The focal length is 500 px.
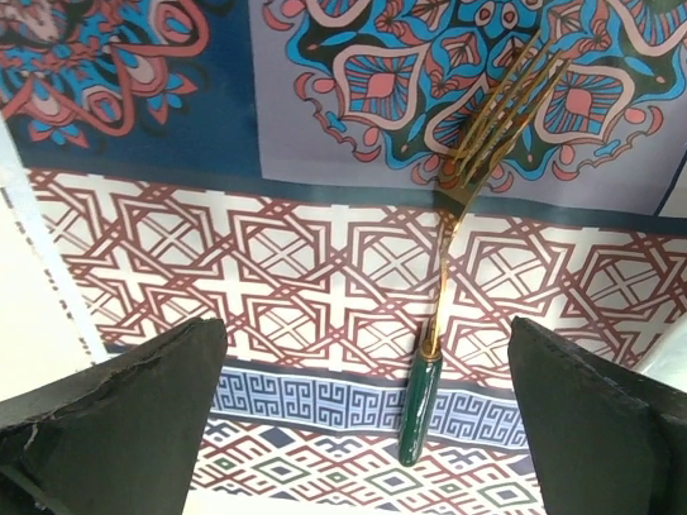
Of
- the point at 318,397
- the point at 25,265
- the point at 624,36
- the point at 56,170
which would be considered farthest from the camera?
the point at 318,397

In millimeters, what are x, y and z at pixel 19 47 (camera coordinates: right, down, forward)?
(-82, -53, 129)

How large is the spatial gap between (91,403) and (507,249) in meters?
0.122

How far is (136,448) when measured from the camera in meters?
0.097

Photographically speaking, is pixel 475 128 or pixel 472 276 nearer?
pixel 475 128

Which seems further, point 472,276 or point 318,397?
point 318,397

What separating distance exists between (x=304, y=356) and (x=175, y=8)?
12.9 cm

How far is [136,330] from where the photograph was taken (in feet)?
0.661

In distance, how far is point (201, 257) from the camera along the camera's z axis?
172 mm

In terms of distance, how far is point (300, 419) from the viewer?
0.765 feet

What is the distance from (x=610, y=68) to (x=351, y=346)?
4.96 inches

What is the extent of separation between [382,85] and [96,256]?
0.382 feet

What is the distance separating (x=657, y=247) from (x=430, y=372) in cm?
8.7

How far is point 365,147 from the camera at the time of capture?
137mm

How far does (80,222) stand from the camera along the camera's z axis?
0.166m

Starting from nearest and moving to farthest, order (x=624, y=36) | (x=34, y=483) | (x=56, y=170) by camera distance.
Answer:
(x=34, y=483), (x=624, y=36), (x=56, y=170)

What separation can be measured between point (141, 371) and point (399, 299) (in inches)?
3.74

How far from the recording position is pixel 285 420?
23.5 cm

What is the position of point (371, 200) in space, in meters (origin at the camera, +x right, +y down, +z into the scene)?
(0.008, -0.017, 0.148)

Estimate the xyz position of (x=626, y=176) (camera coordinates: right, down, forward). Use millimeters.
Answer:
(78, -22, 134)

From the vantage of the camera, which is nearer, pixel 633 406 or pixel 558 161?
pixel 633 406

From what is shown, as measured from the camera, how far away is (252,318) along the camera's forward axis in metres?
0.189

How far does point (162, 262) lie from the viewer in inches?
6.85
